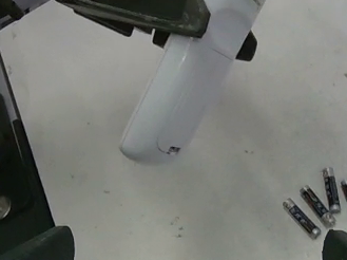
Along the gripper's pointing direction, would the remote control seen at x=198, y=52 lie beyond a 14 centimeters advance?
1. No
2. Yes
1
